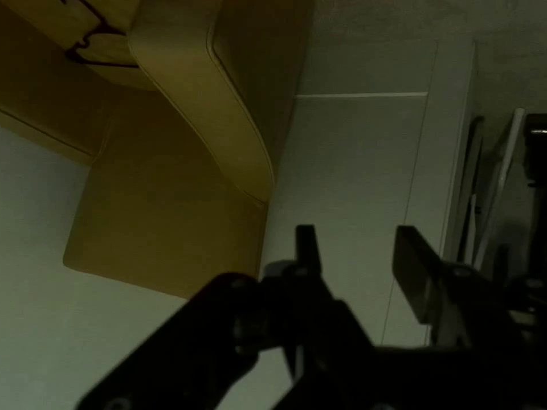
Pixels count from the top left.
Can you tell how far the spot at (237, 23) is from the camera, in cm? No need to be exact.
53 cm

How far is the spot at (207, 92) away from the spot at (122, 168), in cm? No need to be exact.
69 cm

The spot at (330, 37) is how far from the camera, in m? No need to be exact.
1.26 m

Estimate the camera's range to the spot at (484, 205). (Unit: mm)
1520 mm

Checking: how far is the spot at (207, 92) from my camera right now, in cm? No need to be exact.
58 cm

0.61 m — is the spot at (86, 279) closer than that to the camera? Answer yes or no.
No

